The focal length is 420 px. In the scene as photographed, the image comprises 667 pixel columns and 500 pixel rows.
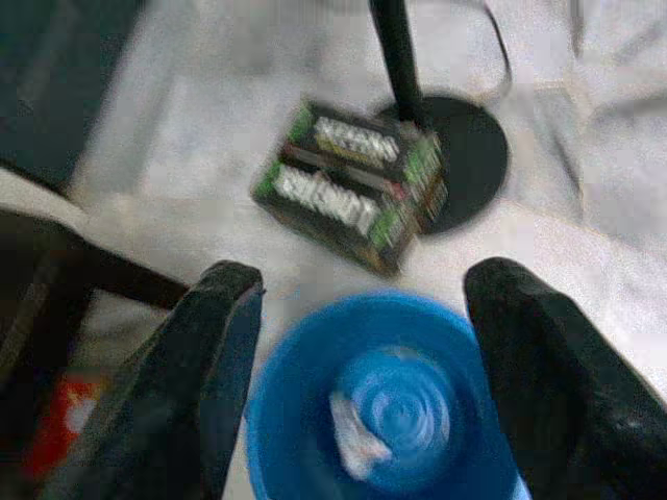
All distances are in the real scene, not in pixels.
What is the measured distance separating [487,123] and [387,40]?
0.278 metres

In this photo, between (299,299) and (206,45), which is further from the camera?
(206,45)

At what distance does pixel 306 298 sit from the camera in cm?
70.2

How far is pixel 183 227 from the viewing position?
31.54 inches

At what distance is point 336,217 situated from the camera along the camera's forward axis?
574mm

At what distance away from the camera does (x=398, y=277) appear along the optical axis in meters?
0.675

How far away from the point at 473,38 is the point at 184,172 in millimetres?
603

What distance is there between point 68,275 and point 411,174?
15.62 inches

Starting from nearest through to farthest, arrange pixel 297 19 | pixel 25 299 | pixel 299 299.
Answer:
pixel 25 299, pixel 299 299, pixel 297 19

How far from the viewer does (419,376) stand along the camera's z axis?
2.027ft

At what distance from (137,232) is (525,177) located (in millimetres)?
711

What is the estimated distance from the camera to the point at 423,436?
598mm

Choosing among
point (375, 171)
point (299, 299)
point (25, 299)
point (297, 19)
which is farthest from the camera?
point (297, 19)

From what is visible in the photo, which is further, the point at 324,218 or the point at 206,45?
the point at 206,45

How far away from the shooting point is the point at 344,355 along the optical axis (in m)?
0.586

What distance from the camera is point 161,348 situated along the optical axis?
0.206 ft

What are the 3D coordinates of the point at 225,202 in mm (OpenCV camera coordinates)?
(-205, -85, 797)

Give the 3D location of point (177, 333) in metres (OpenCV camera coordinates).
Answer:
(-0.024, 0.013, 0.066)

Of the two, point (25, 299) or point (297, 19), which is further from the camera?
point (297, 19)

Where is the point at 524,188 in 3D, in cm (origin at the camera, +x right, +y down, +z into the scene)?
(30.4, -9.5, 66.9)

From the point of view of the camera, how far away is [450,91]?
74.4 cm

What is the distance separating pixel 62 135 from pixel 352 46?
608 mm

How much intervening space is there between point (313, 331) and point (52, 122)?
72.3 centimetres
